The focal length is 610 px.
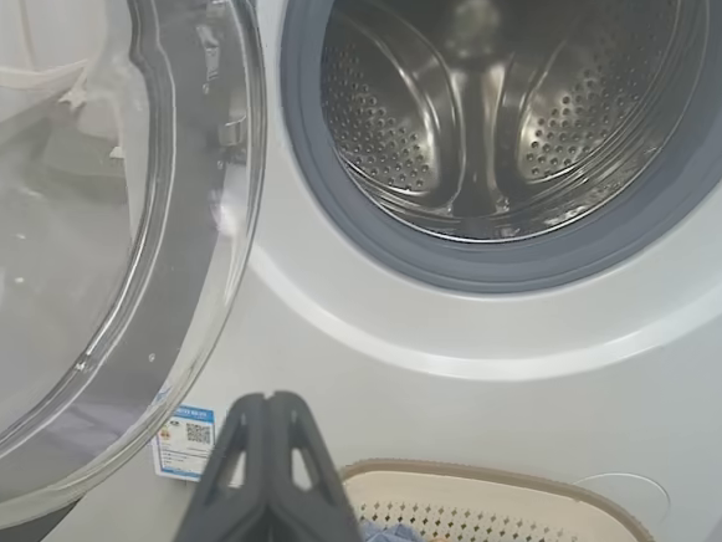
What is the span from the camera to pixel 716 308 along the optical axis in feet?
1.60

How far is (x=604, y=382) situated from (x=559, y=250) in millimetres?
121

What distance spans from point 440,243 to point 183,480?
37.4 cm

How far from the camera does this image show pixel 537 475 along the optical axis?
584 mm

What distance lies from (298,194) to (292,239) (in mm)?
39

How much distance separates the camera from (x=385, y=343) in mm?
539

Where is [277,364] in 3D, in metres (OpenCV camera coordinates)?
(-0.073, 0.084, 0.541)

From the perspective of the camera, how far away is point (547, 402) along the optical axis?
542mm

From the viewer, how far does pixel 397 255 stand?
1.656 ft

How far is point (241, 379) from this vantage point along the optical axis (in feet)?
1.80

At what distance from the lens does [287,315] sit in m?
0.52

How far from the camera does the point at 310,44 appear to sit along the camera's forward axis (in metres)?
0.43

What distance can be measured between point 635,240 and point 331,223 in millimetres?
225

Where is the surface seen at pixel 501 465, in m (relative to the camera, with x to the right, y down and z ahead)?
(0.129, 0.181, 0.582)

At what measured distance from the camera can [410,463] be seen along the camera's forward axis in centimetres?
54.5

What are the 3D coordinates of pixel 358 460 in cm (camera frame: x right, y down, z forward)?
(-0.2, 16.9, 54.2)

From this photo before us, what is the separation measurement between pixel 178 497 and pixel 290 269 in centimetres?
29.9

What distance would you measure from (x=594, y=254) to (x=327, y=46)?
0.25m
